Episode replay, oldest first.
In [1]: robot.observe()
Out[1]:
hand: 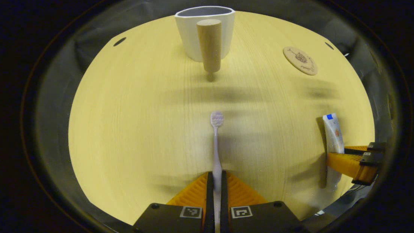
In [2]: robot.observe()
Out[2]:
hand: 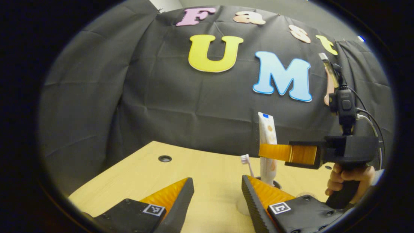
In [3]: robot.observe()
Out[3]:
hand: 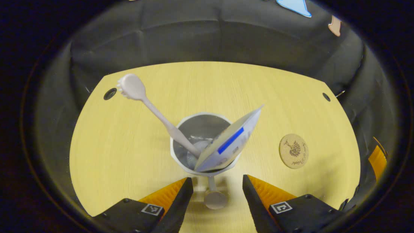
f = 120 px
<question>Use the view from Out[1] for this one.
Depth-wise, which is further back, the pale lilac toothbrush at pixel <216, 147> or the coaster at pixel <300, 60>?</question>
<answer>the coaster</answer>
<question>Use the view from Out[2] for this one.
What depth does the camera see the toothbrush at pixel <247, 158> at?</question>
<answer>about 9.3 inches</answer>
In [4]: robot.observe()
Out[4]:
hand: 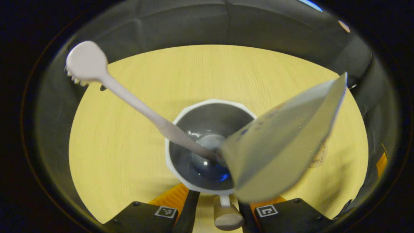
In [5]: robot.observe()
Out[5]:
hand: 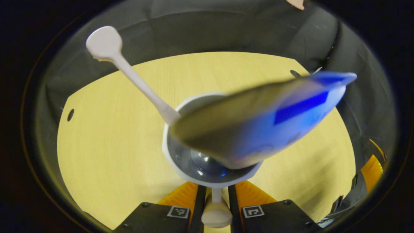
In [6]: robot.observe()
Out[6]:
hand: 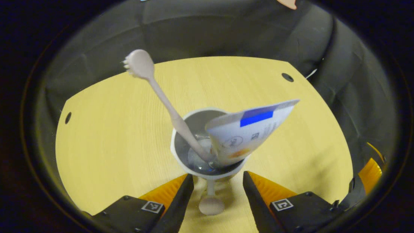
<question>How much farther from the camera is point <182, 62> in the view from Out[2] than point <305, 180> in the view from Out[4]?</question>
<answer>21.5 inches</answer>
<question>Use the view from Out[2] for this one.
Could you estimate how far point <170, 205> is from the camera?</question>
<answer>about 2.8 inches</answer>
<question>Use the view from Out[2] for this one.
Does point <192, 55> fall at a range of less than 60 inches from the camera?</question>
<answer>yes</answer>
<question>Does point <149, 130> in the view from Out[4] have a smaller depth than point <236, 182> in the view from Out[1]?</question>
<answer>no</answer>
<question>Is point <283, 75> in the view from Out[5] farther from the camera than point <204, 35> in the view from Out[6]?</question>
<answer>yes</answer>
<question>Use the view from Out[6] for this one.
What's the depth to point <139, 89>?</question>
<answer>about 10.4 inches</answer>
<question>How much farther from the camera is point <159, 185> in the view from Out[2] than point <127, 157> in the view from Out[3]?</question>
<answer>3.4 inches</answer>
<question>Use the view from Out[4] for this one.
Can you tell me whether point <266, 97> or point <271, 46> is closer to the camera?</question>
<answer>point <266, 97></answer>
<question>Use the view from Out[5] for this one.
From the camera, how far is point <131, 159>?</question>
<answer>about 7.8 inches</answer>
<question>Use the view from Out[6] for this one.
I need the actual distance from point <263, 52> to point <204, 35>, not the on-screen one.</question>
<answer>about 10.4 inches</answer>
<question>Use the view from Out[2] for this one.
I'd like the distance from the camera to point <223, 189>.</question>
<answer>about 12.3 inches</answer>
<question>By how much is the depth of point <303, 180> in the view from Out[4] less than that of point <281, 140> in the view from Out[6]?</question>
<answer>3.1 inches</answer>
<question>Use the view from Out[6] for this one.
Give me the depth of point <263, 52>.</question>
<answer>about 15.5 inches</answer>
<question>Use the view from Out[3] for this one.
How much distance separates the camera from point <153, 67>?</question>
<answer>about 16.3 inches</answer>
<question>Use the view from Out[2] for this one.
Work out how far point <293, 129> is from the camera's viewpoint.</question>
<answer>about 23.3 inches</answer>
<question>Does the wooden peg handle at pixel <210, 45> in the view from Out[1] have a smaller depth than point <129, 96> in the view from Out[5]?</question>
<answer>yes</answer>
